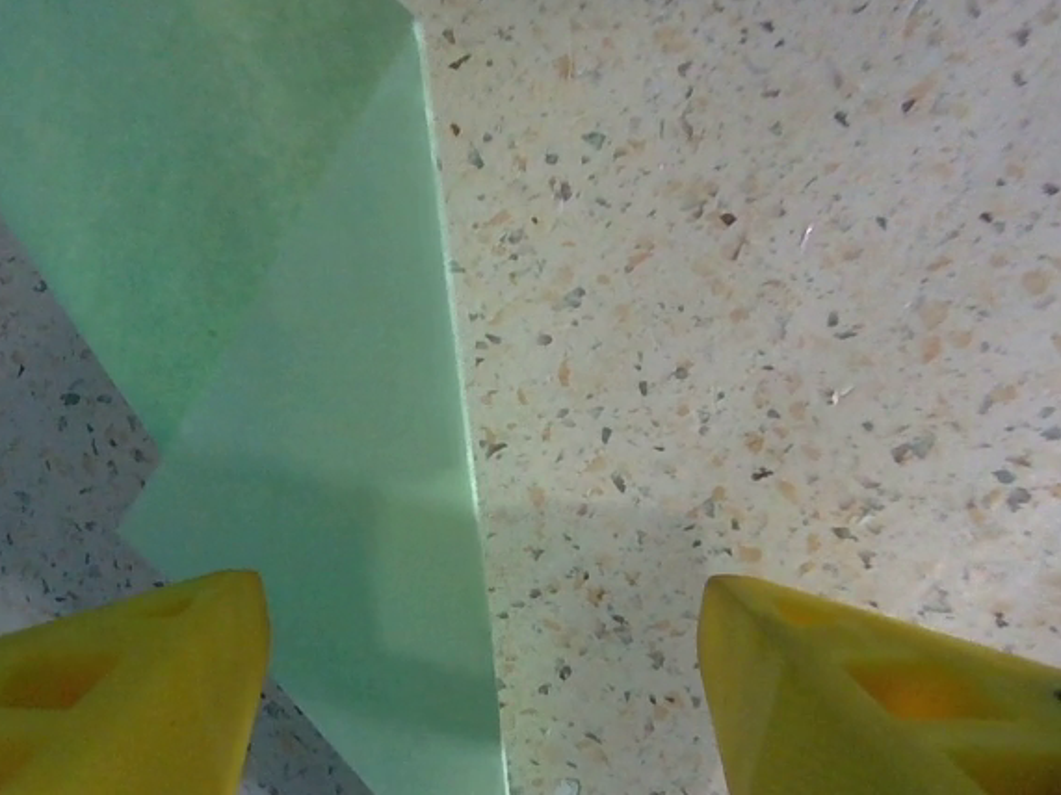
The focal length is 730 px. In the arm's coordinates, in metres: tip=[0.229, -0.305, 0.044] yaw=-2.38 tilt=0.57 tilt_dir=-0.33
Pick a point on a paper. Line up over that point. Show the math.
Paper: pixel (249, 275)
Spot straight below the gripper: (537, 551)
Offset right in the image: about -0.056 m
Offset up in the image: about 0.050 m
Image right, in the arm's axes = (cos(yaw), sin(yaw)) = (cos(-2.38), sin(-2.38)) = (-0.724, -0.690)
Image up, in the arm's axes = (-sin(yaw), cos(yaw)) = (0.690, -0.724)
Move = offset right * image right + offset up * image up = -0.056 * (-0.724, -0.690) + 0.050 * (0.690, -0.724) = (0.075, 0.002) m
Goal = tip + move = (0.229, -0.305) + (0.075, 0.002) = (0.304, -0.303) m
Length of the move = sqrt(0.075^2 + 0.002^2) = 0.075 m
Lined up to begin with (within 0.02 m)? 0.075 >= 0.02, so no
